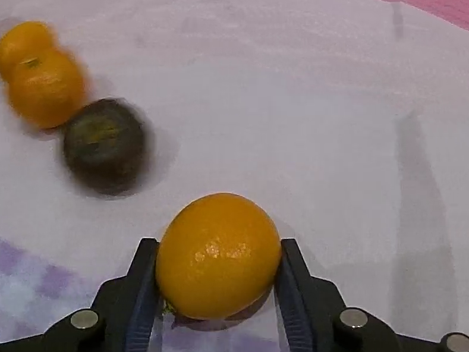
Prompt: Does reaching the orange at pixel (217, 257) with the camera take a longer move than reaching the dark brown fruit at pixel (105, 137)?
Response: no

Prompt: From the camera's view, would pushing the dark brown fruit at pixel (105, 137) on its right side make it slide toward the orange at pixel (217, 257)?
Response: no

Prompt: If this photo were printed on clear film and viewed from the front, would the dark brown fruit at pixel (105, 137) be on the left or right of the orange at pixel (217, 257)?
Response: left

